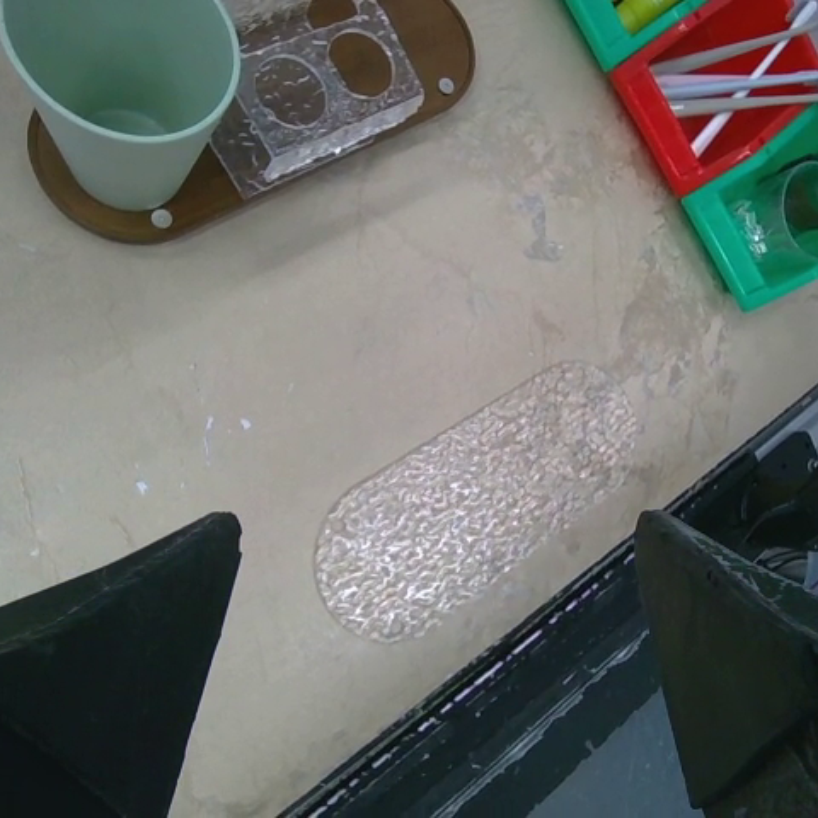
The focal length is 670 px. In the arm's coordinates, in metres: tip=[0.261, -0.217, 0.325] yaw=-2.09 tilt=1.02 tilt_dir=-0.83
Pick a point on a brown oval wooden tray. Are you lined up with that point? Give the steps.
Brown oval wooden tray: pixel (432, 29)
Where the gripper would land if it went straight down: (238, 501)
Error right in the picture ≈ 0.115 m
Error up in the picture ≈ 0.335 m
Picture right, in the arm's axes = (cos(yaw), sin(yaw)) = (cos(-2.09), sin(-2.09)) = (-0.496, -0.868)
Picture up, in the arm's axes = (-sin(yaw), cos(yaw)) = (0.868, -0.496)
Move = error right · picture right + error up · picture up = 0.115 · (-0.496, -0.868) + 0.335 · (0.868, -0.496) = (0.234, -0.266) m
Goal = tip + move = (0.261, -0.217) + (0.234, -0.266) = (0.495, -0.483) m
Length of the move = √(0.234² + (-0.266)²) = 0.354 m
Lined up (within 0.02 m)? 0.354 ≥ 0.02, so no
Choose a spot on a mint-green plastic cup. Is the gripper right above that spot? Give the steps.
Mint-green plastic cup: pixel (132, 77)
Where the gripper would land if it went straight down: (238, 501)
Error right in the picture ≈ -0.072 m
Error up in the picture ≈ 0.225 m
Picture right, in the arm's axes = (cos(yaw), sin(yaw)) = (cos(-2.09), sin(-2.09)) = (-0.496, -0.868)
Picture up, in the arm's axes = (-sin(yaw), cos(yaw)) = (0.868, -0.496)
Move = error right · picture right + error up · picture up = -0.072 · (-0.496, -0.868) + 0.225 · (0.868, -0.496) = (0.231, -0.049) m
Goal = tip + move = (0.261, -0.217) + (0.231, -0.049) = (0.492, -0.266) m
Length of the move = √(0.231² + (-0.049)²) = 0.236 m
Lined up (within 0.02 m)? 0.236 ≥ 0.02, so no
